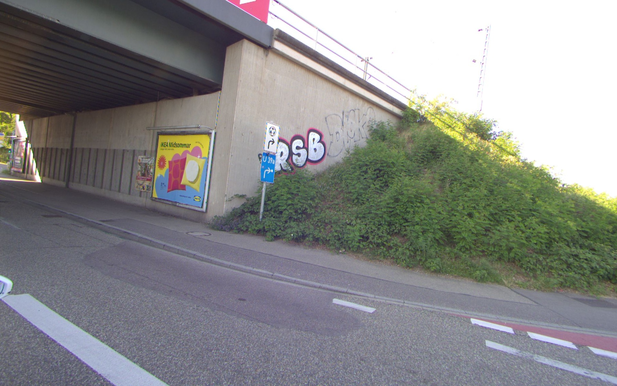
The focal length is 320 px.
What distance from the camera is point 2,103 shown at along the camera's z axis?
22.0 meters

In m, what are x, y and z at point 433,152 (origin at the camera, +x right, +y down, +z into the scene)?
(5.07, -1.92, 13.01)

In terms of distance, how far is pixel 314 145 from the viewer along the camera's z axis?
13177 millimetres

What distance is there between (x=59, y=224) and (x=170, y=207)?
3.78 m

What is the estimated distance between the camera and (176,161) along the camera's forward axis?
12.2 metres

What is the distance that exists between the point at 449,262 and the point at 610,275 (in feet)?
13.8

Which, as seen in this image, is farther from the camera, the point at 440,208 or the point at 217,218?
the point at 217,218

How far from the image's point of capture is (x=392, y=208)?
30.6 ft

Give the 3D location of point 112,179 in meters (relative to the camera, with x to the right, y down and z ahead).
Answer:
(-9.83, -1.09, 15.80)

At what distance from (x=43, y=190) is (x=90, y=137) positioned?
141 inches

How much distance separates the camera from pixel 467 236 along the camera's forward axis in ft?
25.8

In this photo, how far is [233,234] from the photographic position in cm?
940

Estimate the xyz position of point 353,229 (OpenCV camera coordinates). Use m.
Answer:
(1.13, 0.69, 8.32)

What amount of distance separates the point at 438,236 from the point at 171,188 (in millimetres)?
9751

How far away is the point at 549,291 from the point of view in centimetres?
729

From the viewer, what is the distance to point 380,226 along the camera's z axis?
8.87 metres

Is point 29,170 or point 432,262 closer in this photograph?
point 432,262

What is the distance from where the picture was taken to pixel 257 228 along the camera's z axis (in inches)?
371

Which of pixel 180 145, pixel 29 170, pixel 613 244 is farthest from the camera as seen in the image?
pixel 29 170

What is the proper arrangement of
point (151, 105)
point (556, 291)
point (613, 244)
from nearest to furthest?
1. point (556, 291)
2. point (613, 244)
3. point (151, 105)

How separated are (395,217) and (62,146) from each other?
72.0 feet

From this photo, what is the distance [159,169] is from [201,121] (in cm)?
293

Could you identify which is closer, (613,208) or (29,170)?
(613,208)
